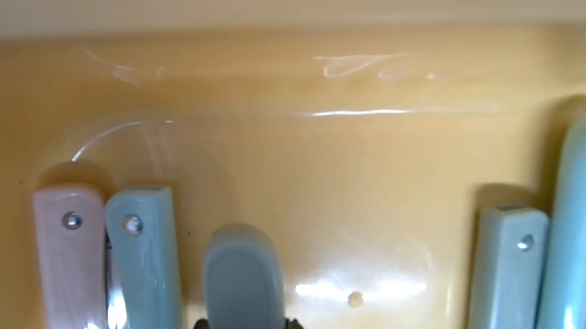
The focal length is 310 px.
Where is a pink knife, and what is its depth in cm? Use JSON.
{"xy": [76, 306], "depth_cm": 10.0}
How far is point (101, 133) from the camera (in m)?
0.10
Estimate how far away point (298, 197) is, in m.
0.10
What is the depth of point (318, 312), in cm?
11.1
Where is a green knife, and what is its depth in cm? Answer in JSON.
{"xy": [146, 282], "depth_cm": 9.8}
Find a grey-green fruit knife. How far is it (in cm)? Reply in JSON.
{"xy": [241, 277], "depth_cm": 8.0}
